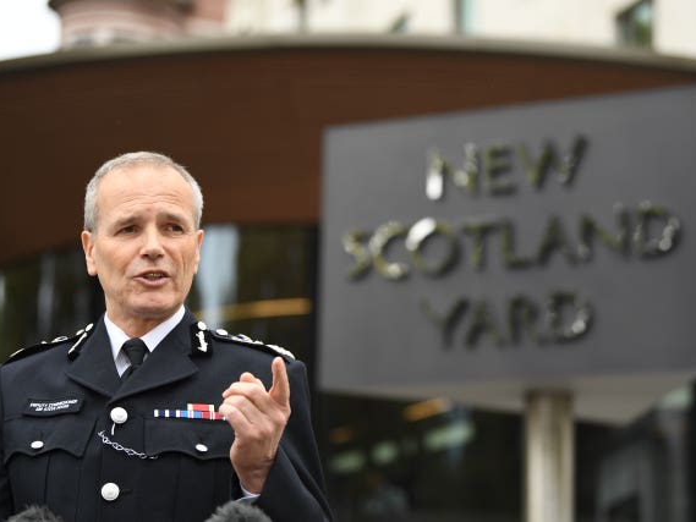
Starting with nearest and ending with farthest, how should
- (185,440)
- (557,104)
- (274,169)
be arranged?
(185,440) → (557,104) → (274,169)

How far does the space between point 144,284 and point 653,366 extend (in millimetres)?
12192

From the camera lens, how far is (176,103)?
679 inches

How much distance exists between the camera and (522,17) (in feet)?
81.5

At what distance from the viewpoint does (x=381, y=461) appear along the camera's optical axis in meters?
20.5

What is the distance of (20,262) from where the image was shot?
20.5 m

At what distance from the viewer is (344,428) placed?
20391 mm

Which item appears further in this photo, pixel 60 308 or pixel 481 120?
pixel 60 308

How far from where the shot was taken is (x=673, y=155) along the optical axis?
15210 millimetres

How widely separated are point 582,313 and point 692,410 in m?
6.71

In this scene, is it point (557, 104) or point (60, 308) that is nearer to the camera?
point (557, 104)

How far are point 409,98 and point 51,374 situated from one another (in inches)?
551

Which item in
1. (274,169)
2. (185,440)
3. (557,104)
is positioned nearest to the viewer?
(185,440)

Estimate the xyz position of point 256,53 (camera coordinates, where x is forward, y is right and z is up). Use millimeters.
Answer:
(16797, -982, 2227)

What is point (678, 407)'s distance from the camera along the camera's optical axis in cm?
2130

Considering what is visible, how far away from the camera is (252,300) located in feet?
64.6

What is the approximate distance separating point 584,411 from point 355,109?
4211 millimetres

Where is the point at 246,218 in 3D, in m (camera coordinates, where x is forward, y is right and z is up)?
(19.66, -1.27, 0.54)

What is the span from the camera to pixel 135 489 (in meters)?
3.08

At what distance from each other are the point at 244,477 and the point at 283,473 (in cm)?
8

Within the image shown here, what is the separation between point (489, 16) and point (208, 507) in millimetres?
23020

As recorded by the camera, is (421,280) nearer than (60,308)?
Yes

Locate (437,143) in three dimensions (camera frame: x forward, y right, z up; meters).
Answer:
(16.09, 0.92, 1.20)
